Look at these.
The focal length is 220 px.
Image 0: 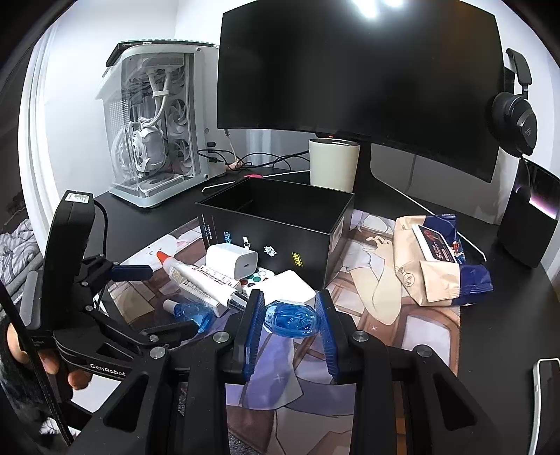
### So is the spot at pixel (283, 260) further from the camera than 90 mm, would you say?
Yes.

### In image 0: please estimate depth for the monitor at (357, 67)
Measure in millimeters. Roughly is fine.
261

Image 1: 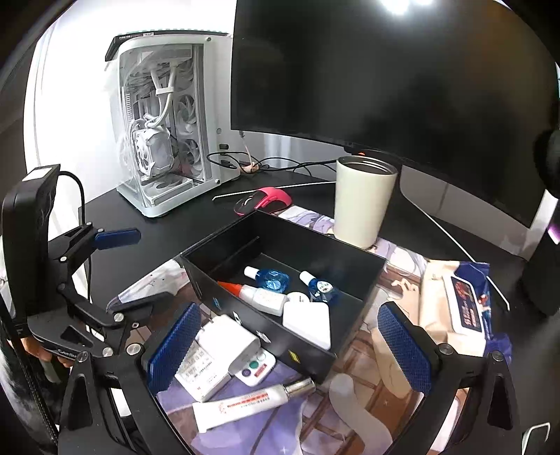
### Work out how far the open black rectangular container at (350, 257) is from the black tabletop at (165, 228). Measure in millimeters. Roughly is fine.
353

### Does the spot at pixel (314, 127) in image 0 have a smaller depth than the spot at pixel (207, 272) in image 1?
No.

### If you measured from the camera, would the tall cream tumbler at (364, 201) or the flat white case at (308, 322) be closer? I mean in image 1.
flat white case

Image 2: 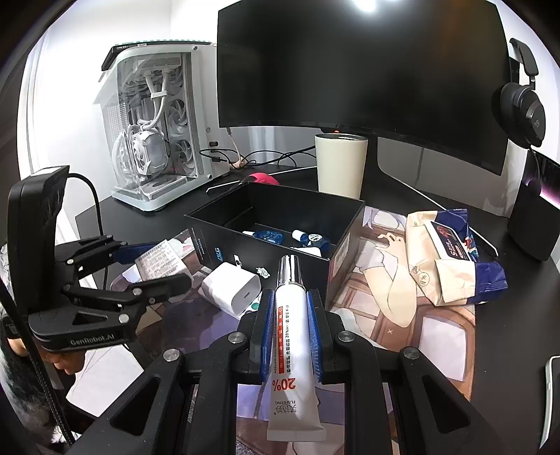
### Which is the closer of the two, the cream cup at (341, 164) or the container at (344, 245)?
container

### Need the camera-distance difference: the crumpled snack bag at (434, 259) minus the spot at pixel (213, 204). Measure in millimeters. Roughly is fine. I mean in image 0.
-70

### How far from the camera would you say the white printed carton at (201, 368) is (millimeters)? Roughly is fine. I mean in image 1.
158

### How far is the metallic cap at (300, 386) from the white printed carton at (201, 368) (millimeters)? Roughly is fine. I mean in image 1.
89

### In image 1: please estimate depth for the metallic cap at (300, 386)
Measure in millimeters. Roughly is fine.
152

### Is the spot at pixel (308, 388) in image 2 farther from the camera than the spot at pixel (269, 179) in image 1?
No.

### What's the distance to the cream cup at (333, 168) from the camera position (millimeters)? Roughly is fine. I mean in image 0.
310

